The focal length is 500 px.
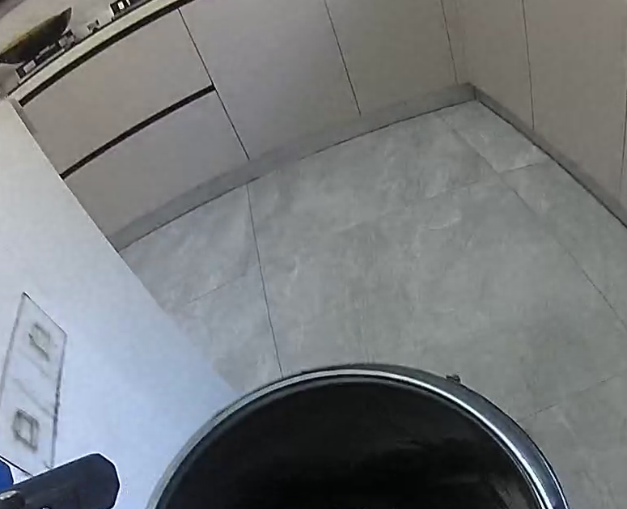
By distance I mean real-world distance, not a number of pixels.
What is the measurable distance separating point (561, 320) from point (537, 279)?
13.8 cm

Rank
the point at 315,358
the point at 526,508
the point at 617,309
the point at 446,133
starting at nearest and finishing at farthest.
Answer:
the point at 526,508 → the point at 617,309 → the point at 315,358 → the point at 446,133

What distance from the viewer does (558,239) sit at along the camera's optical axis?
3.882 ft

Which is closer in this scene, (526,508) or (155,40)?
(526,508)

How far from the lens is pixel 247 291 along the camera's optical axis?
56.94 inches

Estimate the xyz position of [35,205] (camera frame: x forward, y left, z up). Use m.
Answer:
(0.535, 0.337, 0.080)

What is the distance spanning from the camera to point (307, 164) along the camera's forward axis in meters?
1.861

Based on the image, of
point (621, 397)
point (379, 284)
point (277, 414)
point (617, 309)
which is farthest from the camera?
point (379, 284)

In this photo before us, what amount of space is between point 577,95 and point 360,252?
2.389 feet

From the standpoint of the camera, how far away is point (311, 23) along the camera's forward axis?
1580 mm

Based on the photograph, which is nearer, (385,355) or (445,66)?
(385,355)

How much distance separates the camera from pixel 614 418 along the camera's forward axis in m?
0.794

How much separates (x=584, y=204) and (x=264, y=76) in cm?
111.9

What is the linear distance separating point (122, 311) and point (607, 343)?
3.080 feet

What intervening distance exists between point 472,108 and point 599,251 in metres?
0.902

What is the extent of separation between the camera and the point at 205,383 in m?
0.832

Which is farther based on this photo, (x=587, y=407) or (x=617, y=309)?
(x=617, y=309)

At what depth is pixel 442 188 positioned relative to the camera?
1.492 meters

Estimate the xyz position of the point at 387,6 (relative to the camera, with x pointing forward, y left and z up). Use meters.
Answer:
(1.571, -0.203, 0.882)

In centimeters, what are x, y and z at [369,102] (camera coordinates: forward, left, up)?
(181.2, -18.3, 58.0)

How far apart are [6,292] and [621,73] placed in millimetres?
1122

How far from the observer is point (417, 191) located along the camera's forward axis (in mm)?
1517

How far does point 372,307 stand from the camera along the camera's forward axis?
1228 mm
